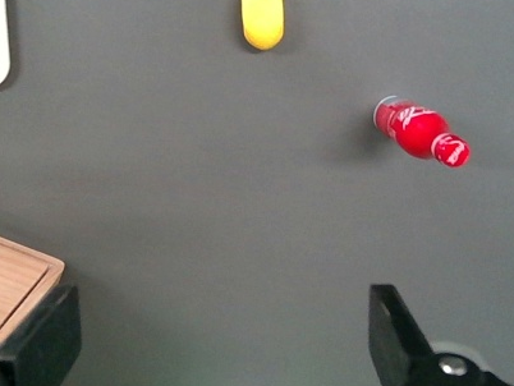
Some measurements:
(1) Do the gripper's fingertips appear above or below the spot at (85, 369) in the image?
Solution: above
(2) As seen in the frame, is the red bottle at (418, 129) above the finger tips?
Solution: yes
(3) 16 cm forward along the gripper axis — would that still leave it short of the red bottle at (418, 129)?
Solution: yes
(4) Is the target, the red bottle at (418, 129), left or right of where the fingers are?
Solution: right
